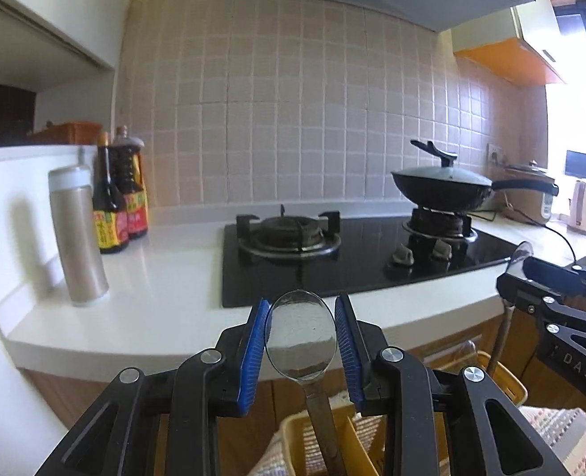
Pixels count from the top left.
[request] what is distance of the point at (194, 85) to the camera
Use inches.
[reply] 26.6 inches
[request] Along the viewing direction, how far away is the point at (516, 153), in inches?
[reply] 40.0 inches
[request] In this picture, how far from the camera is the point at (478, 340), in inches?
[reply] 15.6 inches
[request] Tell me the distance from the viewpoint to the point at (443, 330). Use inches.
[reply] 13.1 inches
[request] depth from camera for the point at (502, 159)
Use inches.
[reply] 38.6 inches
[request] From where this photo was taken, how far away is the point at (151, 140), in inches?
[reply] 27.4 inches
